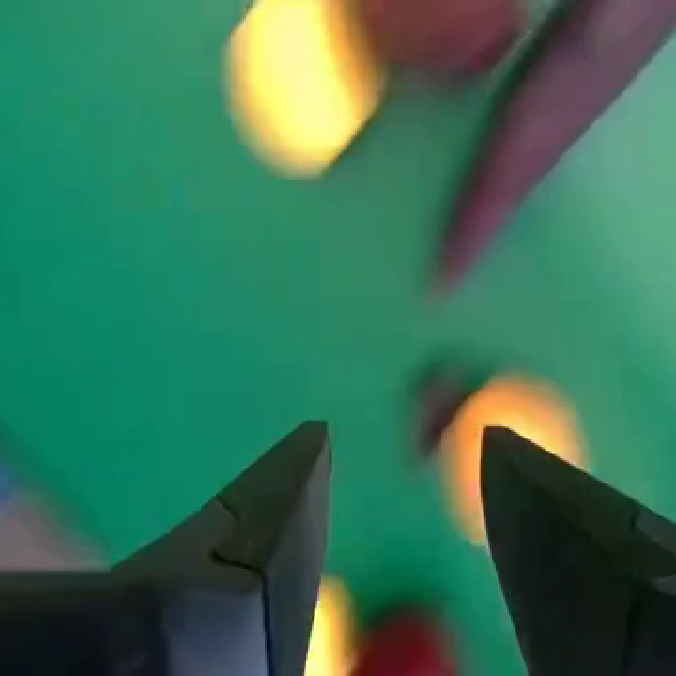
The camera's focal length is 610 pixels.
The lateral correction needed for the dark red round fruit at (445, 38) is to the right.
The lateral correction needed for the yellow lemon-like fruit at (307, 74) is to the left.
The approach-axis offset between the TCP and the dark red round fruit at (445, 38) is 14.9 centimeters.
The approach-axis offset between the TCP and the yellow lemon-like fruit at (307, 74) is 16.4 centimeters.
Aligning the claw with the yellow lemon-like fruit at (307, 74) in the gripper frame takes 2.9 centimeters left and 7.0 centimeters up.
